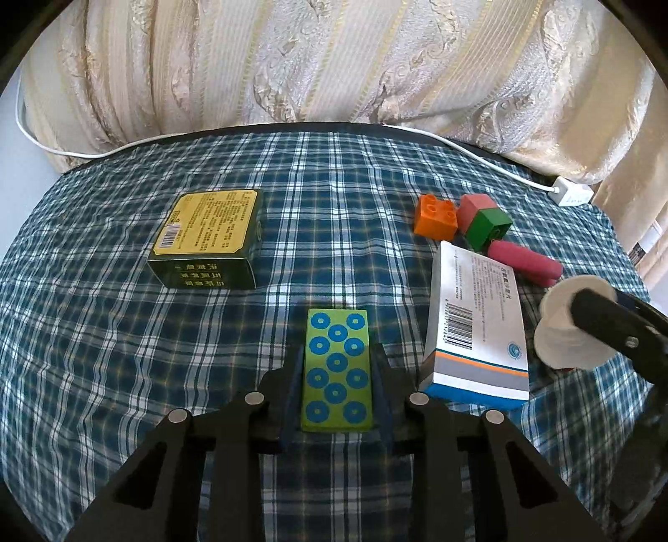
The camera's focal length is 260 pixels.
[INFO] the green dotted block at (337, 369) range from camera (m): 0.110
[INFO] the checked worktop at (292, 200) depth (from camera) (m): 0.206
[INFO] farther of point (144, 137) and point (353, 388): point (144, 137)
